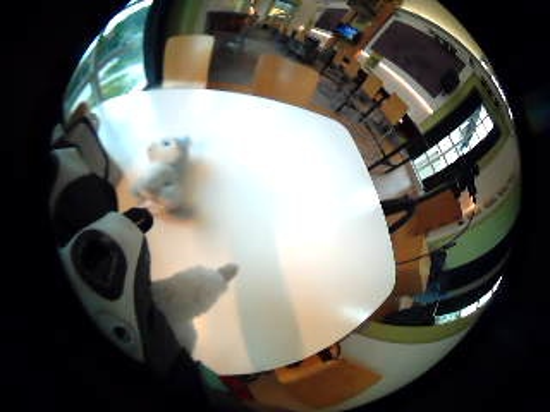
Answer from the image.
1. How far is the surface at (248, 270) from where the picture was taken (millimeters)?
About 200mm from the camera.
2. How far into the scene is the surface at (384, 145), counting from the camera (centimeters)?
Somewhere near 216.1cm.
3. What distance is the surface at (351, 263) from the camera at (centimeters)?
That's 26.8cm.
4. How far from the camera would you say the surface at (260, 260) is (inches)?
About 8.4in from the camera.
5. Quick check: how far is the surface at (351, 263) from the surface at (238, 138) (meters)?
I'd say 0.409m.
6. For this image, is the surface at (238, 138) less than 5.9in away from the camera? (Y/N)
N
